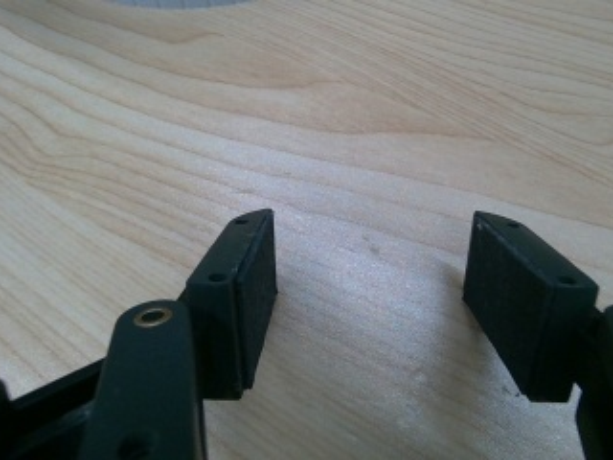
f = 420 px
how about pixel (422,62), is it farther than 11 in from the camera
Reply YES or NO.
NO
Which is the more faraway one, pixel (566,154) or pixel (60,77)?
pixel (60,77)
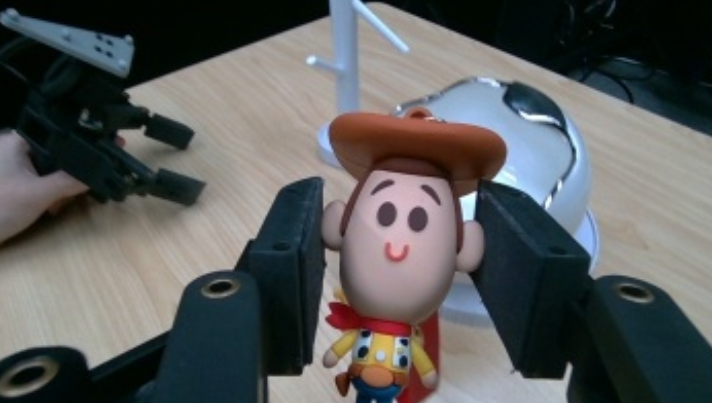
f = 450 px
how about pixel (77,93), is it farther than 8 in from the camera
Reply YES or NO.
YES
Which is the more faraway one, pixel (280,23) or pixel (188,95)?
pixel (280,23)
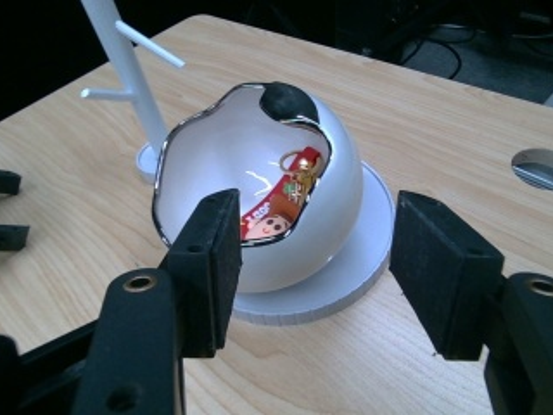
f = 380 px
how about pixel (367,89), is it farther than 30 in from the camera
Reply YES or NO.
NO
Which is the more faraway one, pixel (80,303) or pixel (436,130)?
pixel (436,130)
